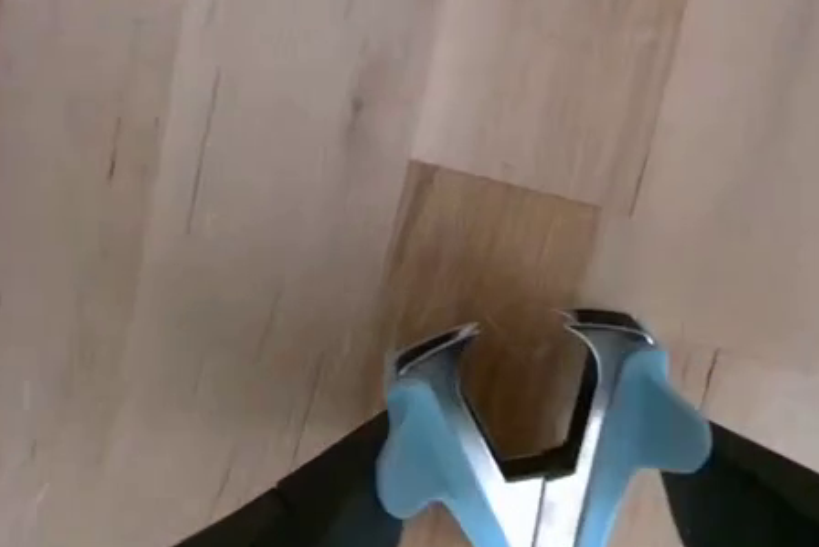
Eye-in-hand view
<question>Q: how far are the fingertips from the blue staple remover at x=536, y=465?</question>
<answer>approx. 7 mm</answer>
